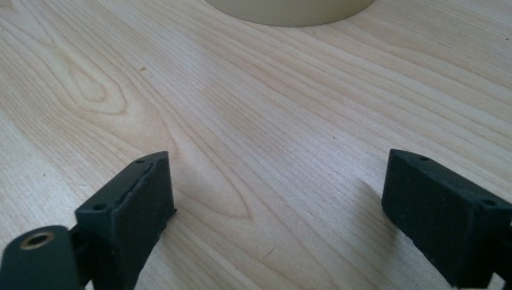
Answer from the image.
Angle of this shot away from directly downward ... 29 degrees
